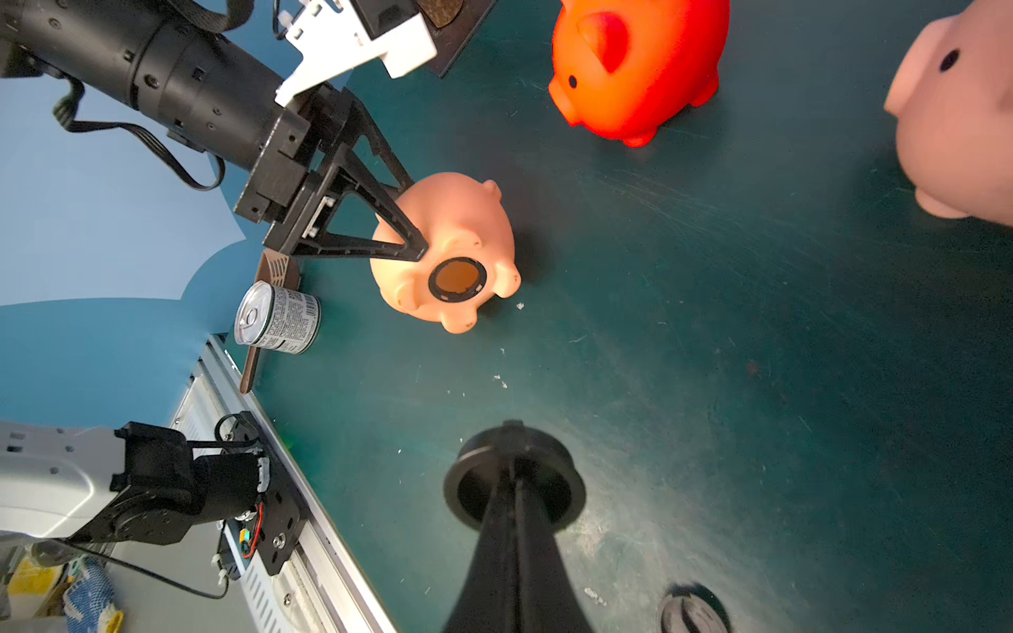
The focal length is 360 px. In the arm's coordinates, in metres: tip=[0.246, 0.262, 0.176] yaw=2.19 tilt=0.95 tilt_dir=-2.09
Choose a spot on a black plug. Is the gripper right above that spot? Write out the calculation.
Black plug: at (472, 492)
Going straight down, the gripper lands at: (637, 473)
Error right in the picture ≈ -0.010 m
Error up in the picture ≈ 0.003 m
Picture right, in the arm's axes = (cos(yaw), sin(yaw)) = (cos(2.19), sin(2.19)) = (-0.580, 0.814)
Picture up, in the arm's axes = (-sin(yaw), cos(yaw)) = (-0.814, -0.580)
Move = error right × picture right + error up × picture up = -0.010 × (-0.580, 0.814) + 0.003 × (-0.814, -0.580) = (0.003, -0.010) m
Target = tip + move = (0.246, 0.262) + (0.003, -0.010) = (0.249, 0.252) m
Length of the move = √(0.003² + (-0.010)²) = 0.010 m
Lined up (within 0.02 m)? 0.010 < 0.02, so yes
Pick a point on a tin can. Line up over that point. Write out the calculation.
Tin can: at (276, 318)
Going straight down, the gripper lands at: (637, 473)
Error right in the picture ≈ -0.381 m
Error up in the picture ≈ 0.146 m
Picture right, in the arm's axes = (cos(yaw), sin(yaw)) = (cos(2.19), sin(2.19)) = (-0.580, 0.814)
Picture up, in the arm's axes = (-sin(yaw), cos(yaw)) = (-0.814, -0.580)
Move = error right × picture right + error up × picture up = -0.381 × (-0.580, 0.814) + 0.146 × (-0.814, -0.580) = (0.102, -0.395) m
Target = tip + move = (0.246, 0.262) + (0.102, -0.395) = (0.348, -0.133) m
Length of the move = √(0.102² + (-0.395)²) = 0.408 m
Lined up already (within 0.02 m)? 0.408 ≥ 0.02, so no
